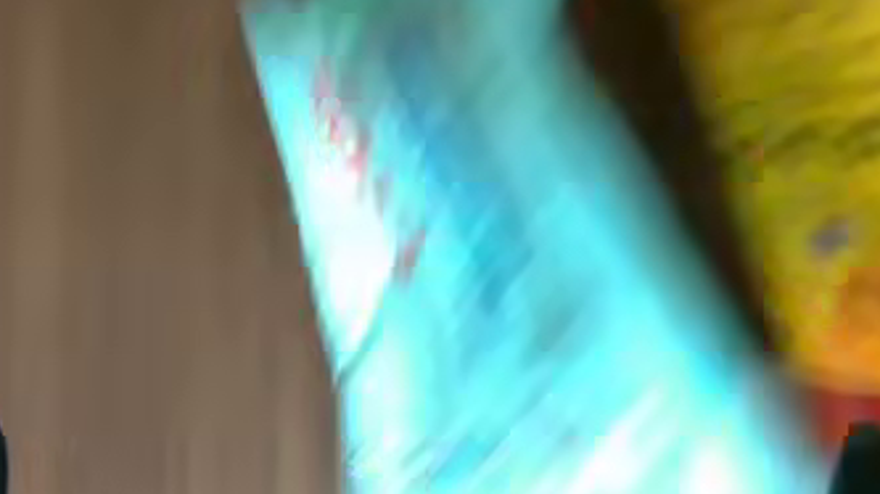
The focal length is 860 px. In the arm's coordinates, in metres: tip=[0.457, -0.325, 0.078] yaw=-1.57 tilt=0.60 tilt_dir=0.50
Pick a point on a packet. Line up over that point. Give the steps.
Packet: at (569, 431)
Going straight down, the gripper lands at: (515, 381)
Error right in the picture: about 0.009 m
Error up in the picture: about -0.007 m
Picture right, in the arm's axes = (cos(yaw), sin(yaw)) = (cos(-1.57), sin(-1.57)) = (0.001, -1.000)
Picture up, in the arm's axes = (-sin(yaw), cos(yaw)) = (1.000, 0.001)
Move = error right * picture right + error up * picture up = 0.009 * (0.001, -1.000) + (-0.007) * (1.000, 0.001) = (-0.007, -0.009) m
New position = tip + move = (0.457, -0.325) + (-0.007, -0.009) = (0.450, -0.334) m
Length of the move = sqrt((-0.007)^2 + (-0.009)^2) = 0.011 m
Lined up to begin with (within 0.02 m)? 0.011 < 0.02, so yes
